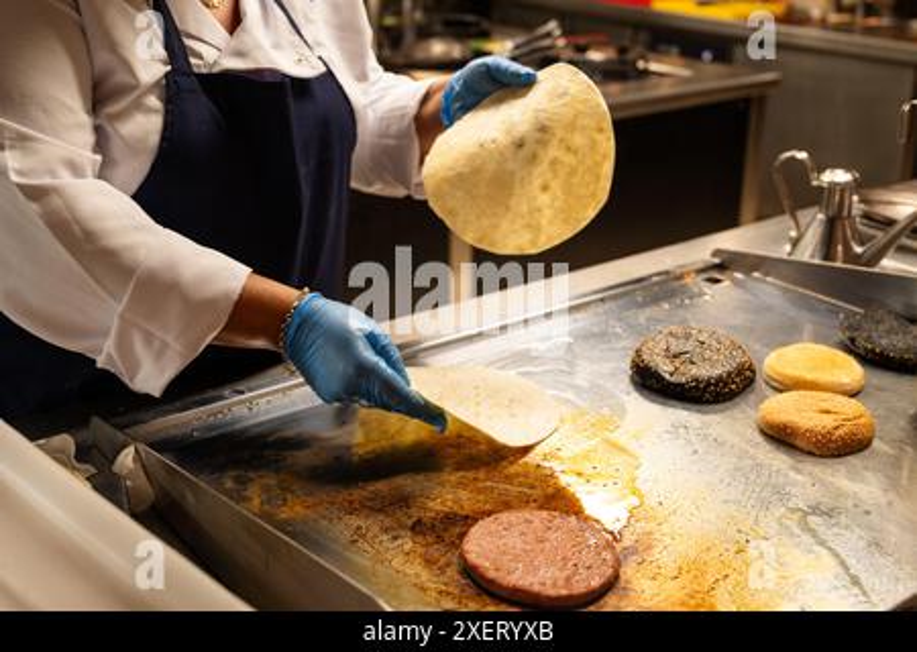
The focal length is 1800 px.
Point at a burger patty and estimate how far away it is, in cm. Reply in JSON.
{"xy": [541, 559], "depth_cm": 141.5}
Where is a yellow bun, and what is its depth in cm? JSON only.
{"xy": [818, 422], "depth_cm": 160.2}
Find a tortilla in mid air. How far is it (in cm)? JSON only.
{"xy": [524, 166], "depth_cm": 163.4}
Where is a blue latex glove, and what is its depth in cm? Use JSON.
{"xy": [351, 359], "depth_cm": 151.4}
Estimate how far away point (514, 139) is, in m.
1.638
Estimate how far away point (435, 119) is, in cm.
190.9
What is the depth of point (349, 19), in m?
1.832
